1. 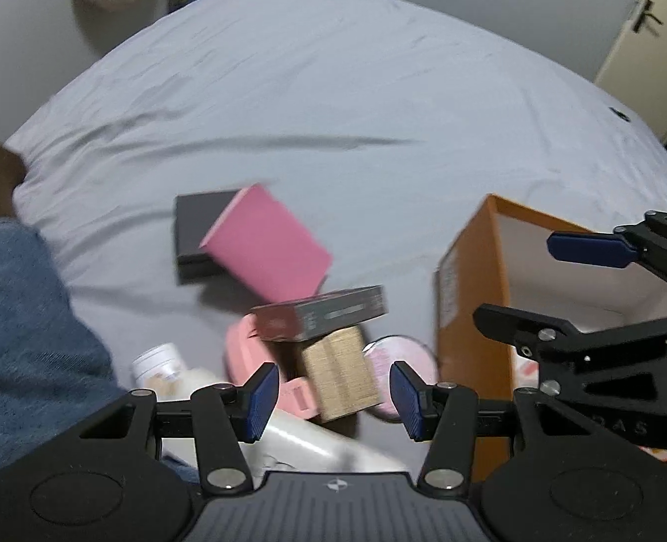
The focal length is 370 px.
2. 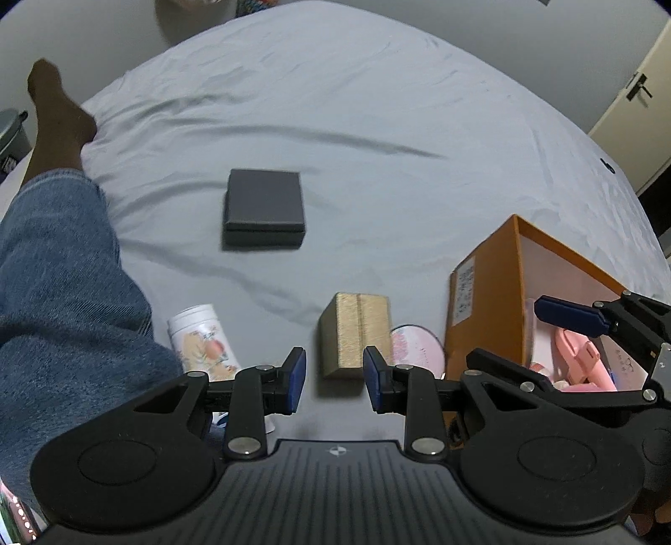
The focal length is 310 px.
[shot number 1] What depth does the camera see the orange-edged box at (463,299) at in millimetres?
242
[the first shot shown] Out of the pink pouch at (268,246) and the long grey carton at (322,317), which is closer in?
long grey carton
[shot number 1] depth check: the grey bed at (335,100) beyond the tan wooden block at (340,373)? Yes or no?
Yes.
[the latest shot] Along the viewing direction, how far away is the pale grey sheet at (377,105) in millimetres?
386
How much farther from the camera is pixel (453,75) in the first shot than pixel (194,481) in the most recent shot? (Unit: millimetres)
462
